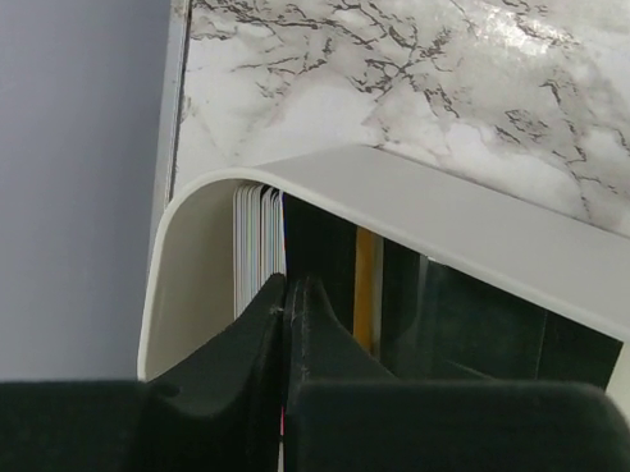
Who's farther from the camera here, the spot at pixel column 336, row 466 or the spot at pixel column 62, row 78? the spot at pixel column 62, row 78
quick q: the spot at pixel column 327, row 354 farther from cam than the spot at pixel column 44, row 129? no
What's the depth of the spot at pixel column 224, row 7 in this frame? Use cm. approximately 21.9 cm
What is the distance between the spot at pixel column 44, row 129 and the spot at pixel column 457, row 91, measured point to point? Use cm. approximately 17.1 cm
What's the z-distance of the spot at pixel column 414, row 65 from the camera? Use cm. approximately 19.2 cm
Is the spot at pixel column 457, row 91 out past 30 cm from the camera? no
